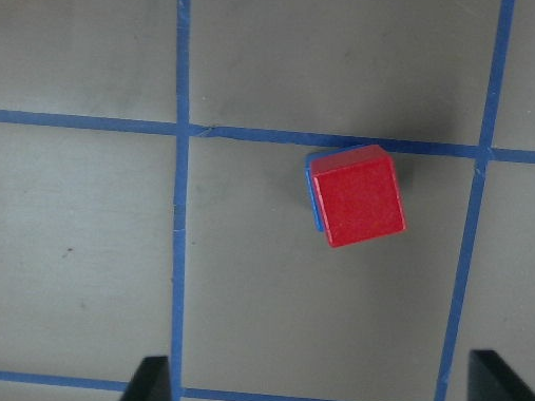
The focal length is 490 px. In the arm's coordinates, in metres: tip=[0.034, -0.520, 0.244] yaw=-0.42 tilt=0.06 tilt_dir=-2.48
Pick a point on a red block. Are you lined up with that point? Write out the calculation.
Red block: at (356, 187)
Spot straight below the gripper: (303, 207)
Gap right in the image ≈ 0.031 m
Gap up in the image ≈ 0.032 m
Image right, in the arm's axes = (cos(yaw), sin(yaw)) = (cos(-0.42), sin(-0.42)) = (0.913, -0.408)
Image up, in the arm's axes = (-sin(yaw), cos(yaw)) = (0.408, 0.913)
Move = gap right · image right + gap up · image up = 0.031 · (0.913, -0.408) + 0.032 · (0.408, 0.913) = (0.041, 0.017) m
Goal = tip + move = (0.034, -0.520) + (0.041, 0.017) = (0.075, -0.503) m
Length of the move = √(0.041² + 0.017²) = 0.044 m
Lined up (within 0.02 m)? 0.044 ≥ 0.02, so no
